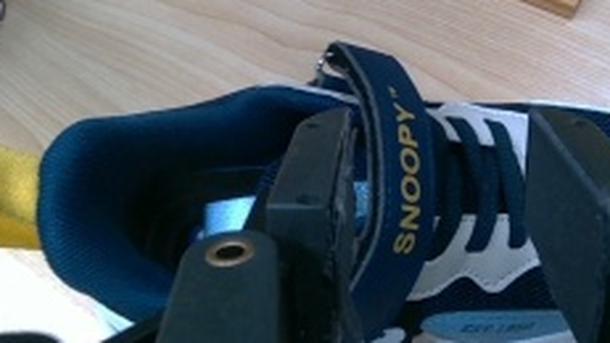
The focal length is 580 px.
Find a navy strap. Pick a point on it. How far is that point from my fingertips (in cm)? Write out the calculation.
Where the fingertips would meet: pixel (437, 146), depth ≈ 11.2 cm
Navy strap: pixel (394, 249), depth ≈ 14.5 cm
Ahead = object depth - fingertip depth = 14.5 - 11.2 = 3.3 cm
Right of the fingertips ≈ -0.8 cm
Down from the fingertips ≈ 2.8 cm
Total distance = √(ahead² + right² + down²) = √(3.3² + (-0.8)² + 2.8²) = 4.4 cm
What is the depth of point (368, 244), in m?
0.142
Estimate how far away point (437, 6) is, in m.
0.289
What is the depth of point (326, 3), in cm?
29.6
